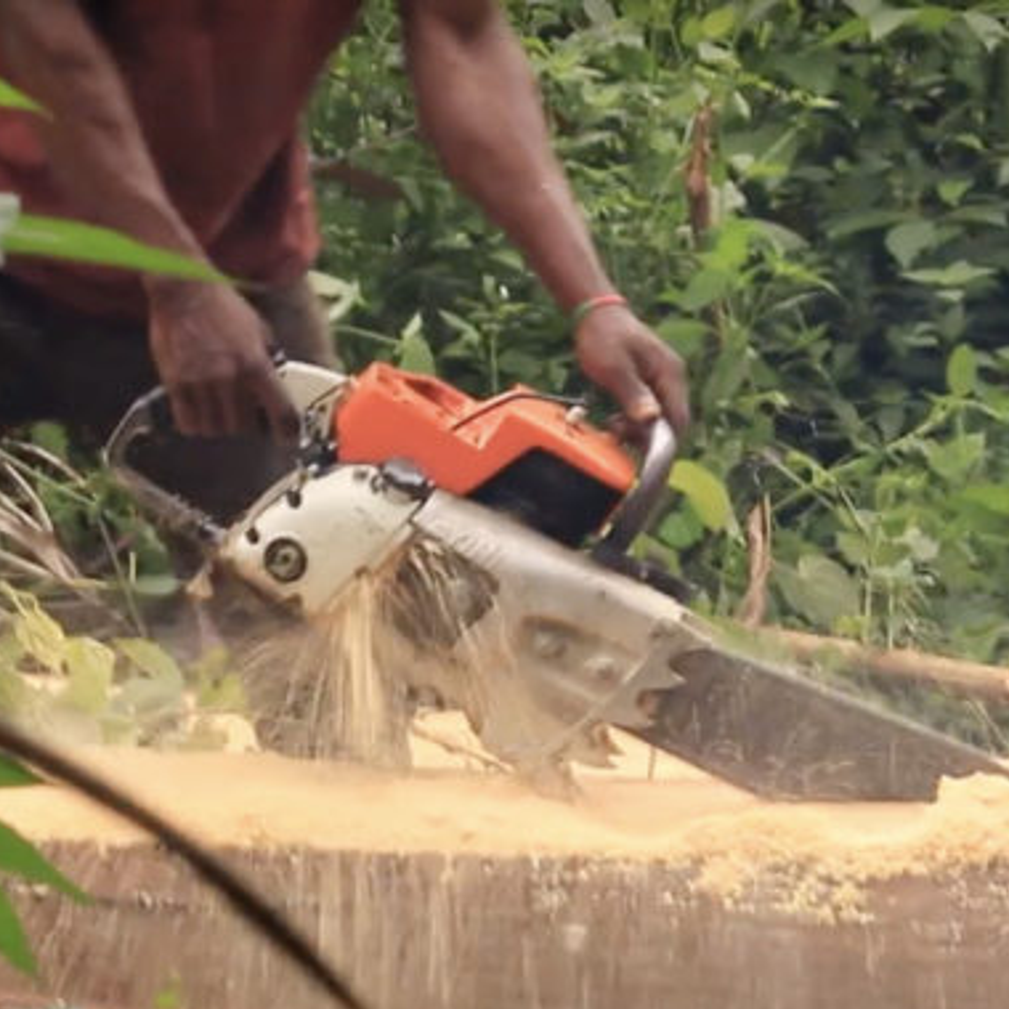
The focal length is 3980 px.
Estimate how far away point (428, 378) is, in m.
3.442
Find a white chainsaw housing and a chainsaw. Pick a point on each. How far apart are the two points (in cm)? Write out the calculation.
White chainsaw housing: pixel (511, 625), depth ≈ 347.1 cm
Chainsaw: pixel (519, 582), depth ≈ 346.7 cm
Difference across the image ≈ 3.8 cm
Depth difference = 347.1 − 346.7 = 0.4 cm
Distance = √(difference across the image² + depth difference²) = √(3.8² + 0.4²) = 3.8 cm
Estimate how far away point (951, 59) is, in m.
4.320
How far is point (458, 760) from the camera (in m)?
3.412
